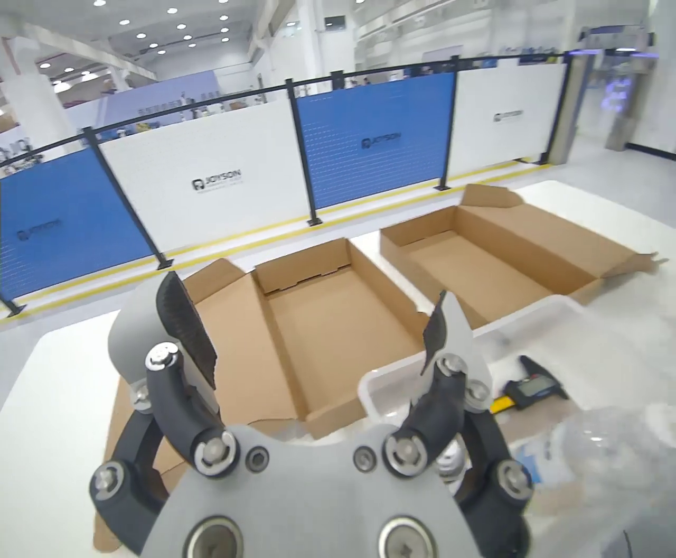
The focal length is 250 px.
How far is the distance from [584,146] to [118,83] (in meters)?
5.74

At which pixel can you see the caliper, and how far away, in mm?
(531, 388), 306 mm

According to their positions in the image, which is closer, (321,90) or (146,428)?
(146,428)

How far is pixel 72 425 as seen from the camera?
36.5 centimetres

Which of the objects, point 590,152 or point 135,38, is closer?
point 135,38

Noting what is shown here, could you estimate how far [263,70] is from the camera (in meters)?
2.25

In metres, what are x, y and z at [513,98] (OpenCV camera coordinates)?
(2.015, -1.916, 2.460)

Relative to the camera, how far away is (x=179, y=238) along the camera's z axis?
7.506 feet

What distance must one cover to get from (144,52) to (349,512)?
3665mm

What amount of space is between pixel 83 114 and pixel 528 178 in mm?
4369

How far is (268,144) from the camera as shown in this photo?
205.3 cm

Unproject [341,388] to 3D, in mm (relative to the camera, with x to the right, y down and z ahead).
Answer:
(30, 153, 360)

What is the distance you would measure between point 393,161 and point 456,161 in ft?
2.65

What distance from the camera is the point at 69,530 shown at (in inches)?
10.24

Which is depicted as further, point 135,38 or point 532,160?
point 532,160

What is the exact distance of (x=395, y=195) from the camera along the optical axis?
2.79 meters

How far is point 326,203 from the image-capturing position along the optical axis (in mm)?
2525

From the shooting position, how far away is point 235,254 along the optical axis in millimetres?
2312
